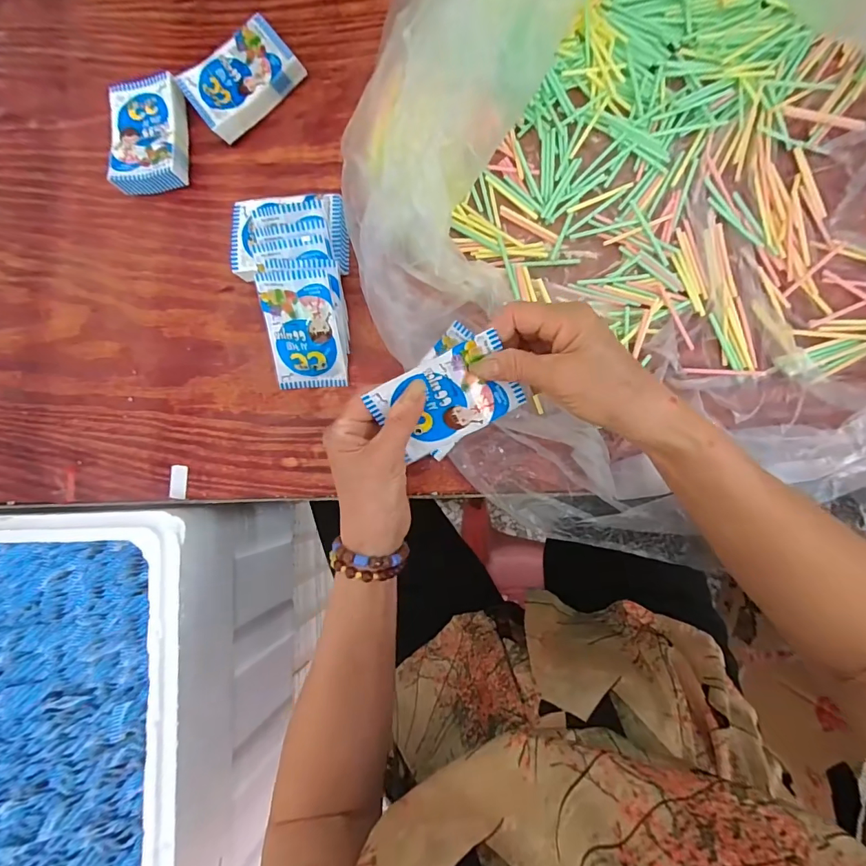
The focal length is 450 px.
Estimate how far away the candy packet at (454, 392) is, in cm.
32.2
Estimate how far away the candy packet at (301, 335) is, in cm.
40.2
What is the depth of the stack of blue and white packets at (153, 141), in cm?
45.2
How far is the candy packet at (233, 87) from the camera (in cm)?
44.5
